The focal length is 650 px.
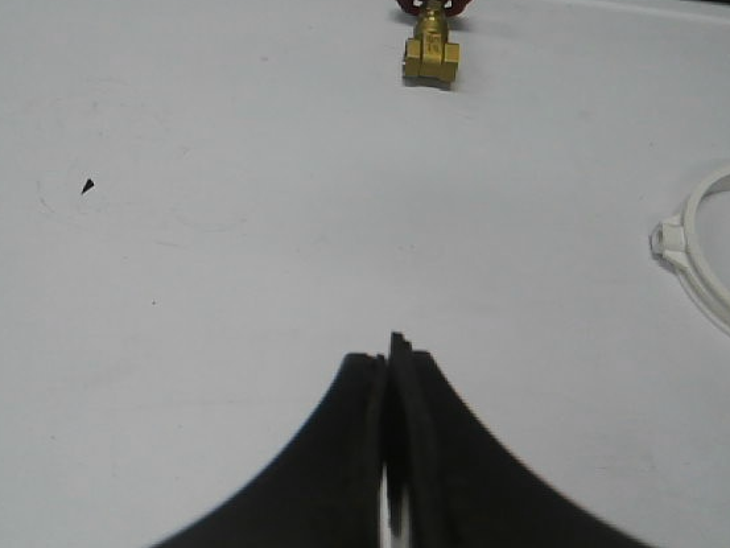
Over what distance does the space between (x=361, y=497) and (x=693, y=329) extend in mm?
330

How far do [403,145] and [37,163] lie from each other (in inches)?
8.19

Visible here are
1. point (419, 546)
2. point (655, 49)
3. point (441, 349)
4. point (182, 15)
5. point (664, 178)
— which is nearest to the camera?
point (419, 546)

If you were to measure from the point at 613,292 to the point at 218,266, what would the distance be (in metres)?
0.217

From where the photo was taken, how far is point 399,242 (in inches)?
14.25

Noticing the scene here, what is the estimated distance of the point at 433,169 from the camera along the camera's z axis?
1.278 ft

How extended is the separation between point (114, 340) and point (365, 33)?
0.261m

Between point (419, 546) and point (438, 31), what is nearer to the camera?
point (419, 546)

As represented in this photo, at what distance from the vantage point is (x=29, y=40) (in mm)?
409

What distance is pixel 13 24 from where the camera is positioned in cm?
41.4

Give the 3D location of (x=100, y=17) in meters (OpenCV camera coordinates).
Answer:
(-0.172, -0.167, 0.424)

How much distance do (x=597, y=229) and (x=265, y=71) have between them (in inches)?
9.02

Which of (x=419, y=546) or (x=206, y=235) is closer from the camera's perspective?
(x=419, y=546)

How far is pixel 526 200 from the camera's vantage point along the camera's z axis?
1.262ft

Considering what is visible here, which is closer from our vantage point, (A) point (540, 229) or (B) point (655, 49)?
(A) point (540, 229)

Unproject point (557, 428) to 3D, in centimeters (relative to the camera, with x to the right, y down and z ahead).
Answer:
(9.4, 7.5, 31.8)

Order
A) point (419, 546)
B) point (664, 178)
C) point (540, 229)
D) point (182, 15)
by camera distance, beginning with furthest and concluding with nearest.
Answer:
point (182, 15)
point (664, 178)
point (540, 229)
point (419, 546)

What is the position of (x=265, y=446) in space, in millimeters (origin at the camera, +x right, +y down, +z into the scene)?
(-45, 79, 303)

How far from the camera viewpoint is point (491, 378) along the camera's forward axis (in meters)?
0.328

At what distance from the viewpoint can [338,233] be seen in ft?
1.187

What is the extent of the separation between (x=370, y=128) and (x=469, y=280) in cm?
11.8

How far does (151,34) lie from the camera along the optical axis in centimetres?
42.1

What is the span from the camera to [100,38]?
415 millimetres
